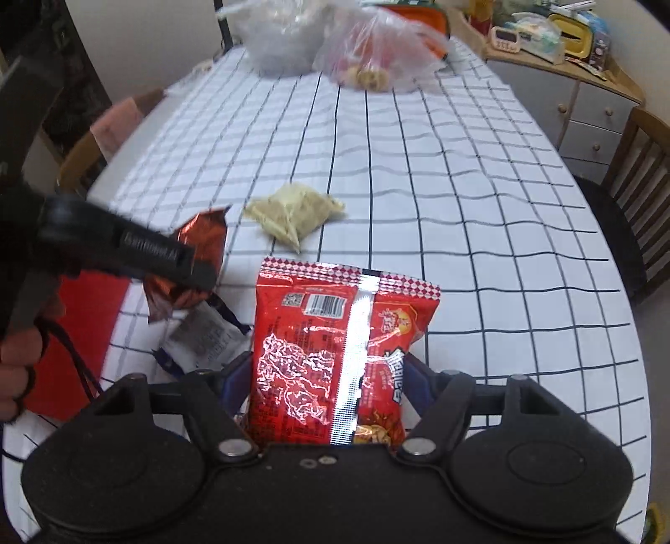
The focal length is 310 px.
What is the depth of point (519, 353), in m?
0.211
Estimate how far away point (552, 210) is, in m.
0.279
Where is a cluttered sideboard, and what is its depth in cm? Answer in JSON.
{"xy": [557, 95], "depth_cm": 52.9}
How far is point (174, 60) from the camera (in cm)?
77.1
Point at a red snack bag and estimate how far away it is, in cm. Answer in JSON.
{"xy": [336, 329], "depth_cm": 12.3}
